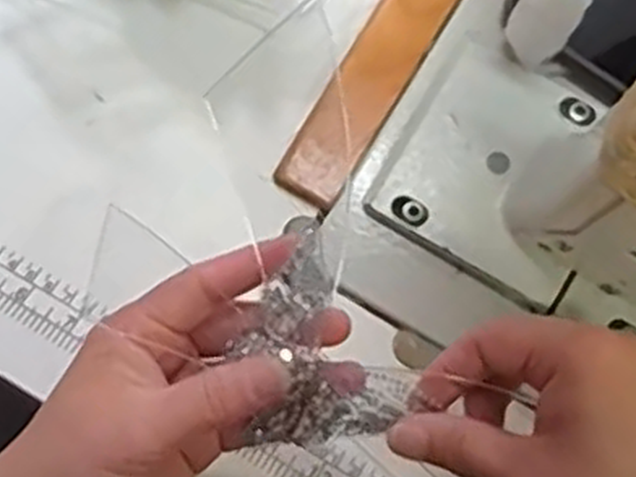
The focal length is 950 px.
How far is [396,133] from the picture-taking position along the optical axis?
0.461m

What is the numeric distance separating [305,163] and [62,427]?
184 mm

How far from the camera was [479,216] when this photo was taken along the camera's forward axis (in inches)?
17.43

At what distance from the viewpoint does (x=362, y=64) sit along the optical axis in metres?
0.475

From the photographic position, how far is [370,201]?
1.476ft

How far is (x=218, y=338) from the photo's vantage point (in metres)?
0.361

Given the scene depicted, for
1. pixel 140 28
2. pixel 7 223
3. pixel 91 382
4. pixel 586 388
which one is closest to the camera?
pixel 586 388

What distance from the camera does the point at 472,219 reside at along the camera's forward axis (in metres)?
0.443

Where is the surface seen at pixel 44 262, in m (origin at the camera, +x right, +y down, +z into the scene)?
(-0.126, 0.011, 0.434)

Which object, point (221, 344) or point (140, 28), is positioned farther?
point (140, 28)

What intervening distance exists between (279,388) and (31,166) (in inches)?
7.62

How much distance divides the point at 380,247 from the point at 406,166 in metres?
0.040

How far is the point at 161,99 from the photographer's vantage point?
0.470m

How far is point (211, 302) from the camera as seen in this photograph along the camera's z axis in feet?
1.155

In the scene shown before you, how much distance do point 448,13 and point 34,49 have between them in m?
0.208

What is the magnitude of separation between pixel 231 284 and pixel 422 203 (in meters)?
0.129

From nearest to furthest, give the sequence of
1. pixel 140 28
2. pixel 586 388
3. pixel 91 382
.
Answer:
pixel 586 388 < pixel 91 382 < pixel 140 28

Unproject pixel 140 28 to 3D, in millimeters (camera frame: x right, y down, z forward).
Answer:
(-90, -106, 484)

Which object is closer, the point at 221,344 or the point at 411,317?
the point at 221,344

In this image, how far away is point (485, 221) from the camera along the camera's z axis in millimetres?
442

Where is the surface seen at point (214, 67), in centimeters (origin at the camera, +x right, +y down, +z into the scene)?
(-5.2, -8.5, 47.8)

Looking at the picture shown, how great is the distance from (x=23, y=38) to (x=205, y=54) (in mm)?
91

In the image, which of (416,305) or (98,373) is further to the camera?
(416,305)
